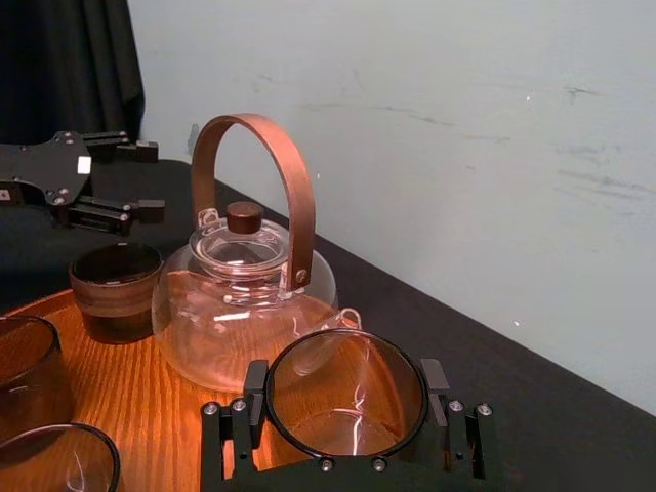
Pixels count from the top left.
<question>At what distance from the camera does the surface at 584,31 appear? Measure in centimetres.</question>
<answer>29.0 cm</answer>
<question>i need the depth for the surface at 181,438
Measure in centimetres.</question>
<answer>25.4 cm</answer>
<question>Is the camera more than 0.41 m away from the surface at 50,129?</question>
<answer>yes</answer>
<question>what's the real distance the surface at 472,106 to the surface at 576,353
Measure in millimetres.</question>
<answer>237 mm</answer>
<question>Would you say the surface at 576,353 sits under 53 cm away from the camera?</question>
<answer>yes</answer>
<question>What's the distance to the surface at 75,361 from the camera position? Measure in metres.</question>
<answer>0.305 m</answer>
